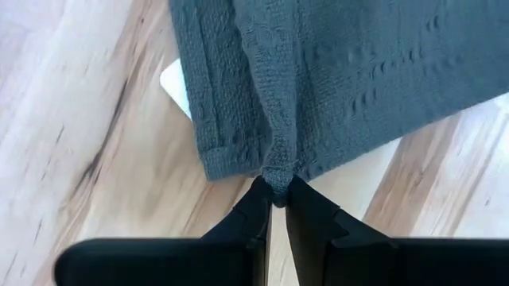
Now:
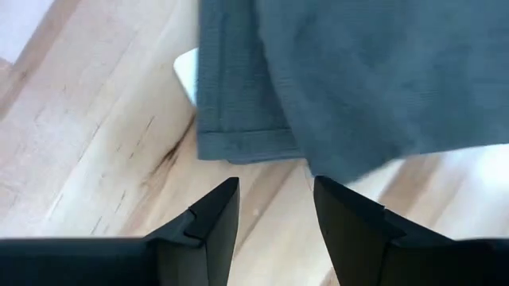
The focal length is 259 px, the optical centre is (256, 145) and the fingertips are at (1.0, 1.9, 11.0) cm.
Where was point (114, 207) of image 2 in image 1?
[30, 240]
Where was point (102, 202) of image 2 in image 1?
[16, 234]
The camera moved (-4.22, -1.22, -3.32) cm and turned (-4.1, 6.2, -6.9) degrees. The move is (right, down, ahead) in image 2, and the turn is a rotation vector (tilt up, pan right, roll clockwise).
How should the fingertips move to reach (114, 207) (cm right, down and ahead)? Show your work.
Match in image 1: (30, 240)
Lens distortion: small
With the camera's turn undone = (30, 240) rotated by (4.1, -6.2, 6.9) degrees = (-29, 197)
Disparity in x = -29 - 114 = -143 px
Pixels from centre = -29 - 256 = -285 px
Depth = (focal length * move right - pixels from centre * move ahead) / disparity = (259 * (-4.22) - (-285) * (-3.32)) / (-143) = (-1092.98 - 946.2) / (-143) = -2039.18 / (-143) = 14.3 cm
Right of the camera: about -8.0 cm
Down from the camera: about 3.5 cm
From the fingertips = (right, down, depth) - fingertips = (-8.0, 3.5, 14.3) - (1.0, 1.9, 11.0) = (-9.0, 1.6, 3.3) cm
Between the fingers? no
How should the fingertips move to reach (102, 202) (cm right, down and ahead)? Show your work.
Match in image 1: (16, 234)
Lens distortion: small
With the camera's turn undone = (16, 234) rotated by (4.1, -6.2, 6.9) degrees = (-46, 189)
Disparity in x = -46 - 102 = -148 px
Pixels from centre = -46 - 256 = -302 px
Depth = (focal length * move right - pixels from centre * move ahead) / disparity = (259 * (-4.22) - (-302) * (-3.32)) / (-148) = (-1092.98 - 1002.64) / (-148) = -2095.62 / (-148) = 14.2 cm
Right of the camera = (x - centre x) * depth / focal length = (102 - 256) * 14.2 / 259 = -8.4 cm
Down from the camera = (y - centre y) * depth / focal length = (202 - 145) * 14.2 / 259 = 3.1 cm
From the fingertips = (right, down, depth) - fingertips = (-8.4, 3.1, 14.2) - (1.0, 1.9, 11.0) = (-9.4, 1.2, 3.2) cm
Between the fingers? no
